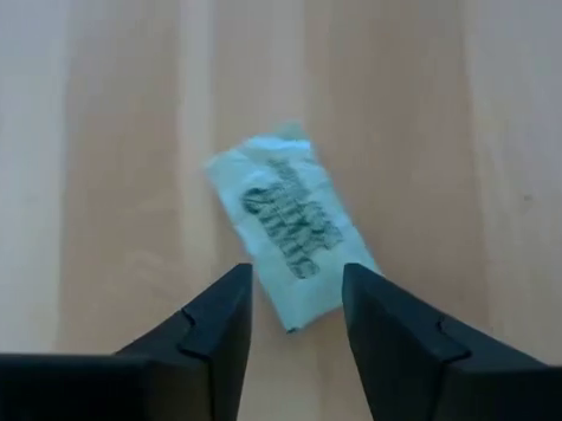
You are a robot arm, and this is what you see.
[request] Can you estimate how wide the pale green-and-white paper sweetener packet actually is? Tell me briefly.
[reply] Roughly 3.3 cm.
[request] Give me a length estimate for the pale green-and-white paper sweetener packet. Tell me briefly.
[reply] Roughly 6.1 cm.
